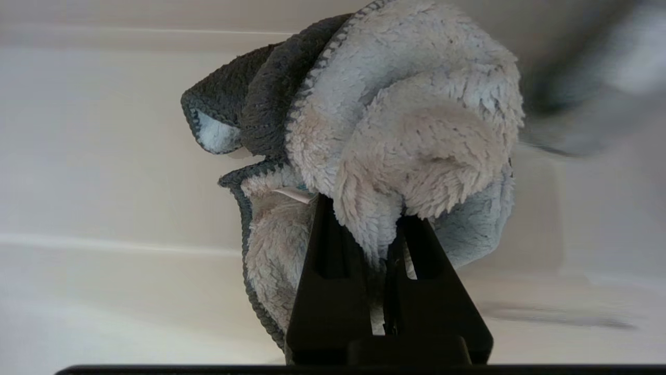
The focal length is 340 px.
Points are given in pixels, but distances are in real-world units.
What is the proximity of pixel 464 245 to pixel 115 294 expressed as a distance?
19.6 cm

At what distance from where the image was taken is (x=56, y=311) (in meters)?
0.195

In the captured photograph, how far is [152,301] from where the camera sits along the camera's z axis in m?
0.201

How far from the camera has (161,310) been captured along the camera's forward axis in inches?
8.01

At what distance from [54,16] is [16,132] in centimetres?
7.3

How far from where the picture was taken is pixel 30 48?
18.9 centimetres

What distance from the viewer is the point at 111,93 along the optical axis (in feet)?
0.574

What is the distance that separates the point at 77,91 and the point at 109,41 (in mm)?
35

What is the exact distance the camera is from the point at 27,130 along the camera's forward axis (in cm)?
17.1

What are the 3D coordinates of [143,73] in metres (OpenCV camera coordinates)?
(-0.100, -0.063, 0.179)

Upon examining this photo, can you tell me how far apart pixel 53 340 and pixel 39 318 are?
15mm

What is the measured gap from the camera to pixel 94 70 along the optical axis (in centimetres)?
18.1

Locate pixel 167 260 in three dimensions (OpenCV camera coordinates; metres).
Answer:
(-0.095, 0.039, 0.195)

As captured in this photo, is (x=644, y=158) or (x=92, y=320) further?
(x=92, y=320)

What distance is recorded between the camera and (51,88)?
0.178m

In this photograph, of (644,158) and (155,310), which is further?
(155,310)
